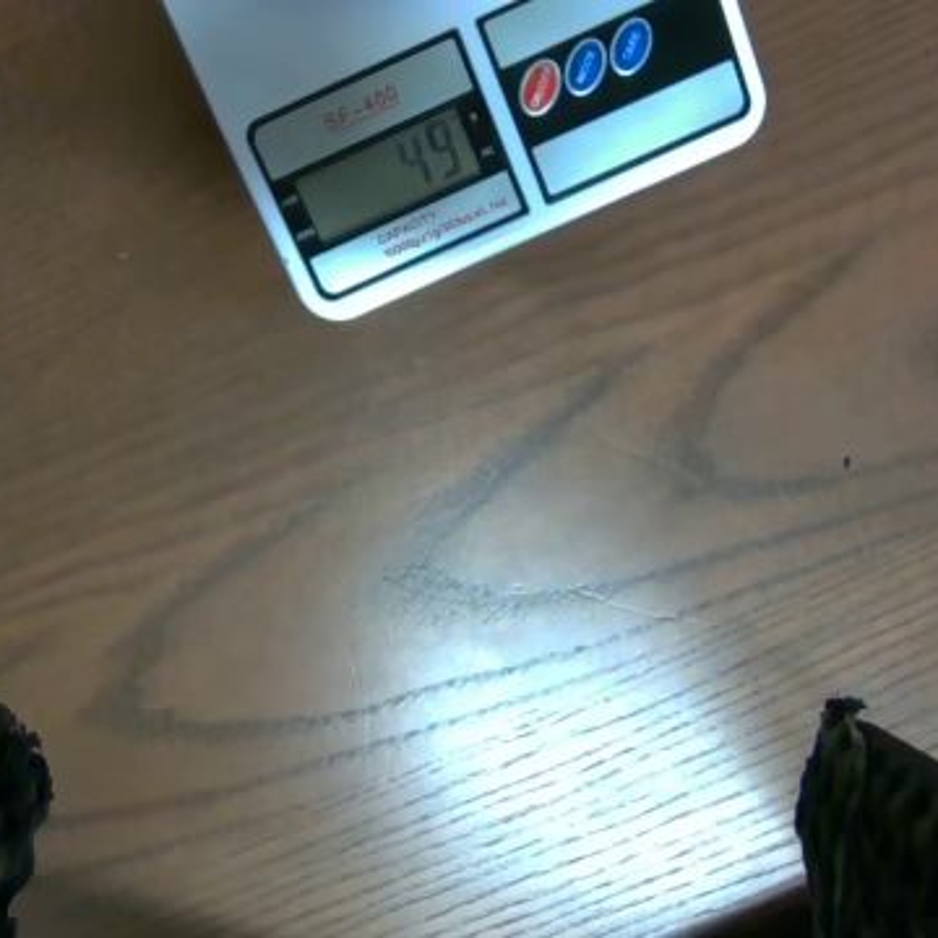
Operator: how do i move the hand so it points straight at the white digital kitchen scale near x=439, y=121, left/right and up/down
A: 0.003 metres to the right, 0.055 metres down
B: 0.003 metres to the right, 0.055 metres up
Robot: B
Operator: What distance along the pointing axis separates the jaws from the white digital kitchen scale?
A: 0.195 metres
B: 0.112 metres
Robot: A
Operator: Approach-axis distance from fingertips to the display, please.
A: 0.041 metres
B: 0.192 metres
C: 0.088 metres
Robot: B
Operator: How far apart sideways are the gripper tips and the display, and in what direction in m?
Robot: 0.004 metres to the left
